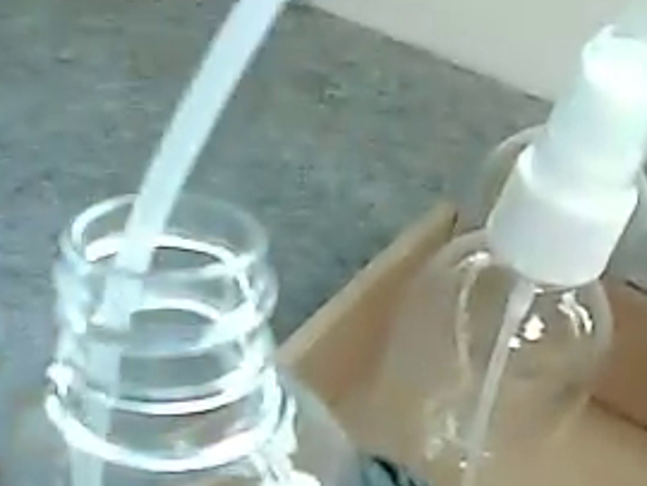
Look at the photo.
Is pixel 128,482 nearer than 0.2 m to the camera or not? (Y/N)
Y
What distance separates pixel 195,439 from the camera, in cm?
10 cm
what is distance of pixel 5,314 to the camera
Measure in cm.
31 cm
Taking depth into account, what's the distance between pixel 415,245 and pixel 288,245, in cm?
6 cm
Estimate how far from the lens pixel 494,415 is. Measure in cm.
22 cm
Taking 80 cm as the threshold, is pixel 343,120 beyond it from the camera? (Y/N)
N
